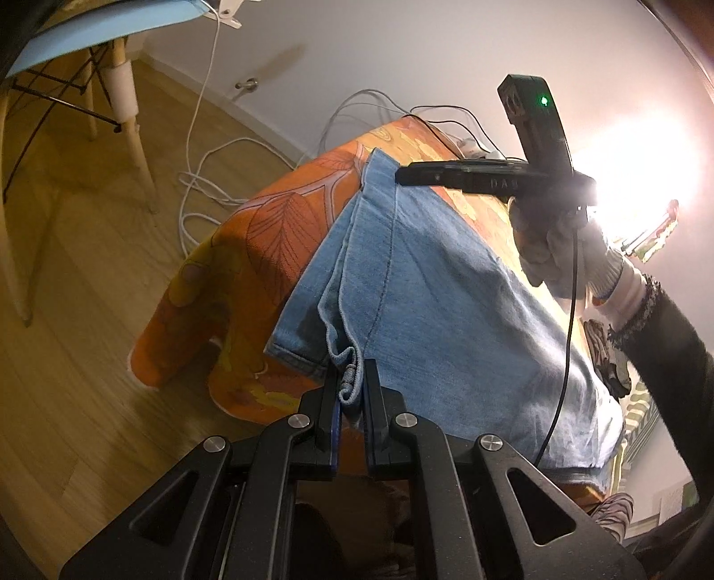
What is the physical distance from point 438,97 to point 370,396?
711 mm

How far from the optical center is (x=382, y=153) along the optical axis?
24.6 cm

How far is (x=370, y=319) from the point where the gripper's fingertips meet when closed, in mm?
26

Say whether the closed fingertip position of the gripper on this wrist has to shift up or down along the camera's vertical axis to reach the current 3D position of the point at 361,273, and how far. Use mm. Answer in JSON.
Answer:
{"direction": "up", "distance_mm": 47}

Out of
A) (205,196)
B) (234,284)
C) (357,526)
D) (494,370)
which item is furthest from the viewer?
(205,196)

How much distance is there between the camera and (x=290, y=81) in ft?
1.970

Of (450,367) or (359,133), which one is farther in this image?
(359,133)

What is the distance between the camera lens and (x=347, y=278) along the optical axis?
14.5 cm

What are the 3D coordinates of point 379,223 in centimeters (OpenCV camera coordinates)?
(1.9, -5.0, 18.6)

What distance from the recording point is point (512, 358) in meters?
0.200

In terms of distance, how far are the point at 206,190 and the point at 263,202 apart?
0.527 metres

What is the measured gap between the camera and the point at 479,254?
24.9 centimetres

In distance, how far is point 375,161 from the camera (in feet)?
0.763

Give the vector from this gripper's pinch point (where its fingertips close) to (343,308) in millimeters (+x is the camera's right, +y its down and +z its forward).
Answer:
(-4, -28, 4)

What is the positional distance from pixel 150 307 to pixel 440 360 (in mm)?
458

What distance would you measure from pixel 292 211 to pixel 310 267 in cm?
4.0

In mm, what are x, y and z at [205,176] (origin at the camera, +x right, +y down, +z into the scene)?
(-362, -293, 555)

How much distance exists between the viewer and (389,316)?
0.150 metres

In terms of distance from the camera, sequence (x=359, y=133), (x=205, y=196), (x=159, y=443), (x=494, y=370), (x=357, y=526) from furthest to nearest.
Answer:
1. (x=359, y=133)
2. (x=205, y=196)
3. (x=357, y=526)
4. (x=159, y=443)
5. (x=494, y=370)

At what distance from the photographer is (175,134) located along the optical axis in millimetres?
547

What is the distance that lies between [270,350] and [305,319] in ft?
0.075

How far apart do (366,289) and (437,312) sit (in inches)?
2.28

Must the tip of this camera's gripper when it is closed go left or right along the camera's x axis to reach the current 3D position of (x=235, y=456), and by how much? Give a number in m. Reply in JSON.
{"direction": "left", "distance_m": 0.034}

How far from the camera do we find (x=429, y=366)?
151 mm

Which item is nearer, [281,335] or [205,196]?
[281,335]

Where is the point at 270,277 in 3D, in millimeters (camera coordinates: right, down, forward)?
(-42, -9, 134)

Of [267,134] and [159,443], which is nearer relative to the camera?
[159,443]
